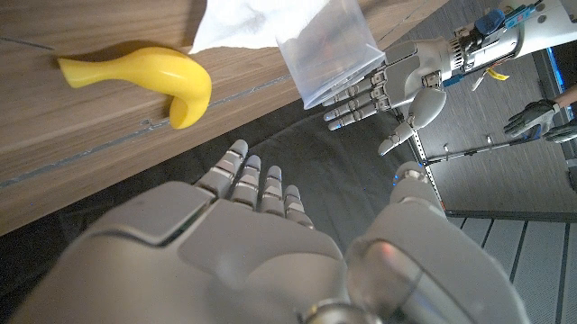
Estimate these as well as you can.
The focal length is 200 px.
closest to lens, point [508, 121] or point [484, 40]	Point [484, 40]
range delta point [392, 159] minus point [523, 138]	-31.4 cm
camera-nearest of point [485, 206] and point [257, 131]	Point [257, 131]
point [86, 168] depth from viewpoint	30.2 cm
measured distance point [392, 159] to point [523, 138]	100.8 cm
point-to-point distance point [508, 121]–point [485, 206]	67.8 cm
